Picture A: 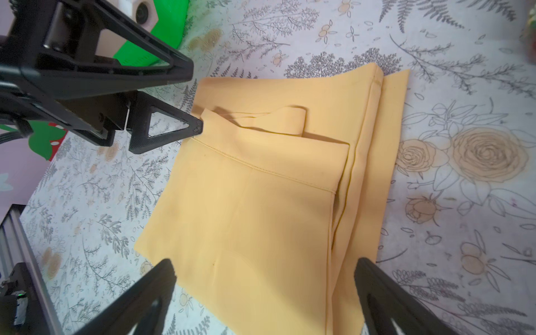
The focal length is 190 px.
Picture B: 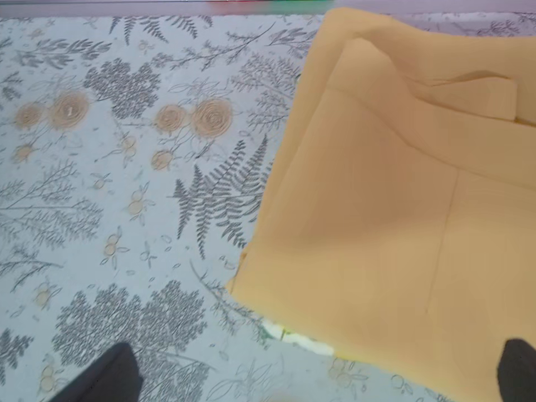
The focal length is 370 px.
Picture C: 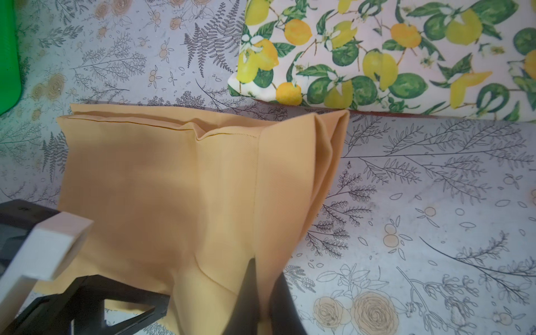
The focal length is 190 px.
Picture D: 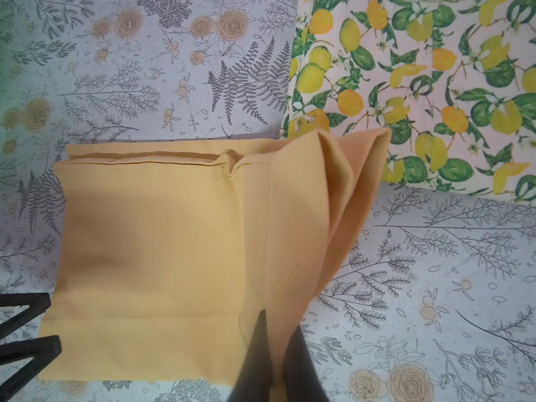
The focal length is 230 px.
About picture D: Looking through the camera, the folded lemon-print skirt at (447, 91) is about 17.9 centimetres away.
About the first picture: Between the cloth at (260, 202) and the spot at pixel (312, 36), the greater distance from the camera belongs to the spot at pixel (312, 36).
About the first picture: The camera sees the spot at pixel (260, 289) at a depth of 15.0 centimetres.
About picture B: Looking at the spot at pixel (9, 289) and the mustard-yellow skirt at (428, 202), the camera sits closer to the mustard-yellow skirt at (428, 202).
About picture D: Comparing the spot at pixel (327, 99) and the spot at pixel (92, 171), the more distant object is the spot at pixel (92, 171).
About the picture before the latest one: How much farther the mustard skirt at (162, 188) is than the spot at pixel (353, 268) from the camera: 5.9 centimetres.
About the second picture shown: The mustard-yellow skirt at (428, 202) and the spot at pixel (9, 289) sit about 34.1 centimetres from each other.
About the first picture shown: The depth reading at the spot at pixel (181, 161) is 23.7 centimetres.
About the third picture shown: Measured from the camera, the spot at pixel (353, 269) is 18.1 centimetres away.
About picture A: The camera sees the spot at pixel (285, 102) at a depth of 20.7 centimetres.
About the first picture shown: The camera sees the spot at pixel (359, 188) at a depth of 14.7 centimetres.
